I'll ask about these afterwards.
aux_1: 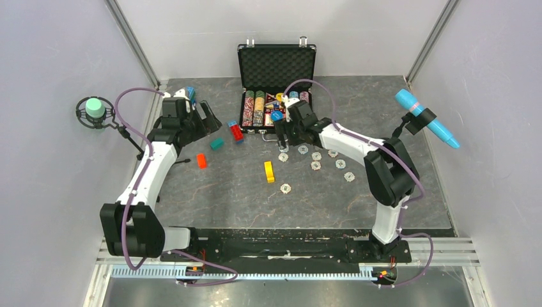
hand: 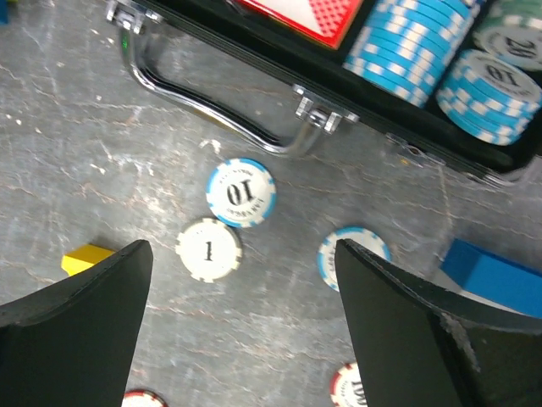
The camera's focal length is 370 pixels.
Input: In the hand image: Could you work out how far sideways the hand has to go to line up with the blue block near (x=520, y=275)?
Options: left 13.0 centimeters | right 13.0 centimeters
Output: right 13.0 centimeters
